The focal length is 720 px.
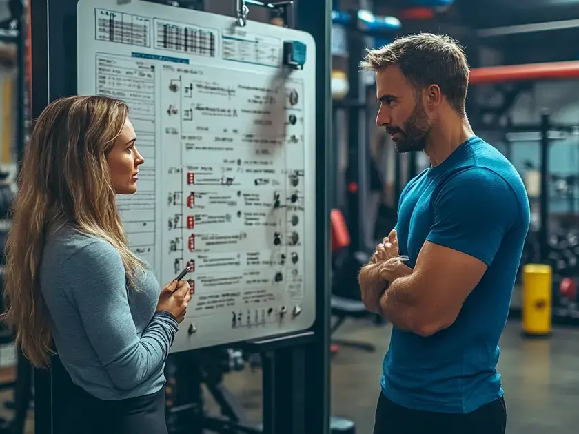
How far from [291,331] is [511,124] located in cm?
657

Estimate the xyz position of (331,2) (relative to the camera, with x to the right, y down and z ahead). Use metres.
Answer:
(0.13, -0.69, 2.32)

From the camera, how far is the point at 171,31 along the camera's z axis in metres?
1.94

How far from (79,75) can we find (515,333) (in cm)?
560

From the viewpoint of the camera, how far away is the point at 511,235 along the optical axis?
5.22ft

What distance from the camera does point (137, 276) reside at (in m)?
1.49

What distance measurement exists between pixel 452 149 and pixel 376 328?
5300mm

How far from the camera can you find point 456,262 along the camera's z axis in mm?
1499

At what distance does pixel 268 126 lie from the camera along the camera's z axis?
86.5 inches

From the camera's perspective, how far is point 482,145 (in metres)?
1.64

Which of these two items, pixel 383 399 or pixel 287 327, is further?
pixel 287 327

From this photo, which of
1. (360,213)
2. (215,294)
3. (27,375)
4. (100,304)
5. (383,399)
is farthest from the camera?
(360,213)

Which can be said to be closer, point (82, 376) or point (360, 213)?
point (82, 376)

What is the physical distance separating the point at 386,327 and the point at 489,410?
5271mm

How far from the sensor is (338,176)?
784 cm

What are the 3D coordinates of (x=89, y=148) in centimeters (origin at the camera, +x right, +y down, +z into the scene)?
(-40, -14, 143)

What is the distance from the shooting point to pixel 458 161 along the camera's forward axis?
1.63m

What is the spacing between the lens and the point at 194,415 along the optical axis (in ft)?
11.4

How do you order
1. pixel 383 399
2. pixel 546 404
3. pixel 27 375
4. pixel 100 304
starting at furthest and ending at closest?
pixel 546 404, pixel 27 375, pixel 383 399, pixel 100 304

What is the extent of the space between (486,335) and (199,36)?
1109mm

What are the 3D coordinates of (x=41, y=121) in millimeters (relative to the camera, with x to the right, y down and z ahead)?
(-514, -198, 1469)

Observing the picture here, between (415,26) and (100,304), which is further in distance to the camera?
(415,26)

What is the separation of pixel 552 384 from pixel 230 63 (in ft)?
12.2
